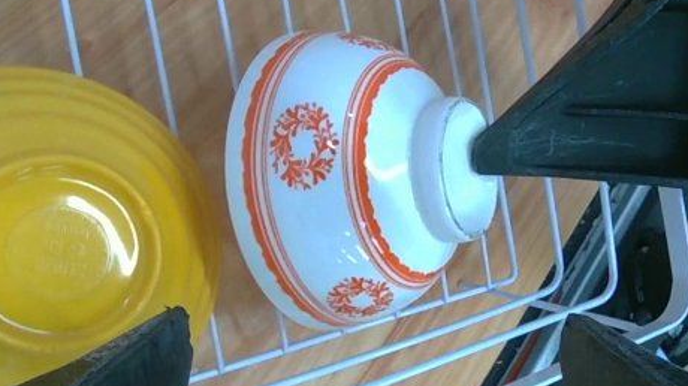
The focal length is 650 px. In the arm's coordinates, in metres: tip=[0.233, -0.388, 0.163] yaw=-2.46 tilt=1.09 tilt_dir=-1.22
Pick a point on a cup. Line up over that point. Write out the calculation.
Cup: at (341, 174)
Going straight down, the gripper lands at: (186, 315)
Gap right in the image ≈ 0.015 m
Gap up in the image ≈ 0.044 m
Image right, in the arm's axes = (cos(yaw), sin(yaw)) = (cos(-2.46), sin(-2.46)) = (-0.777, -0.630)
Image up, in the arm's axes = (-sin(yaw), cos(yaw)) = (0.630, -0.777)
Move = gap right × image right + gap up × image up = 0.015 × (-0.777, -0.630) + 0.044 × (0.630, -0.777) = (0.016, -0.044) m
Target = tip + move = (0.233, -0.388) + (0.016, -0.044) = (0.249, -0.432) m
Length of the move = √(0.016² + (-0.044)²) = 0.047 m
Lined up to begin with (within 0.02 m)? 0.047 ≥ 0.02, so no
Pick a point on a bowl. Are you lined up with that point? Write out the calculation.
Bowl: at (21, 249)
Going straight down, the gripper lands at: (186, 315)
Gap right in the image ≈ -0.069 m
Gap up in the image ≈ 0.018 m
Image right, in the arm's axes = (cos(yaw), sin(yaw)) = (cos(-2.46), sin(-2.46)) = (-0.777, -0.630)
Image up, in the arm's axes = (-sin(yaw), cos(yaw)) = (0.630, -0.777)
Move = gap right × image right + gap up × image up = -0.069 × (-0.777, -0.630) + 0.018 × (0.630, -0.777) = (0.065, 0.029) m
Target = tip + move = (0.233, -0.388) + (0.065, 0.029) = (0.298, -0.359) m
Length of the move = √(0.065² + 0.029²) = 0.071 m
Lined up (within 0.02 m)? 0.071 ≥ 0.02, so no
